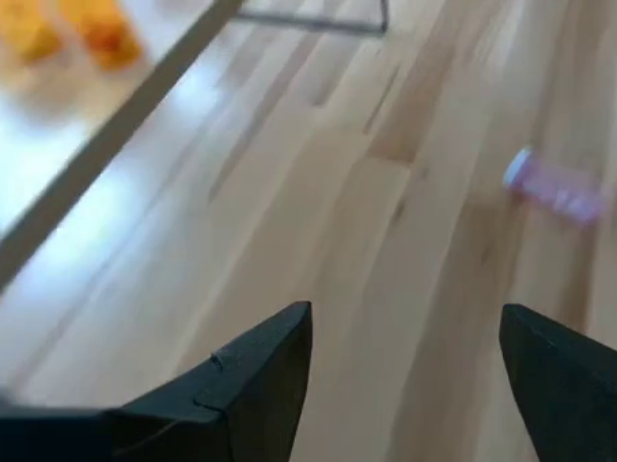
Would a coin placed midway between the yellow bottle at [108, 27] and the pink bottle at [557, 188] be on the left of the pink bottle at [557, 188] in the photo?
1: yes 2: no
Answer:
1
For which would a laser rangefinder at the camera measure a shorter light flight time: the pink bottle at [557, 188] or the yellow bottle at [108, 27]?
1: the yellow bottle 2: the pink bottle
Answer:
1
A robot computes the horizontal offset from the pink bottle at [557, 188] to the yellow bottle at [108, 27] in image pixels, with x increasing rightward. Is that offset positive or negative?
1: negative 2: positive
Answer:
1
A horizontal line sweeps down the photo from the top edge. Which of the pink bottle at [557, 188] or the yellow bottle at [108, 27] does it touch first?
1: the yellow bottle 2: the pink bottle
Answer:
1
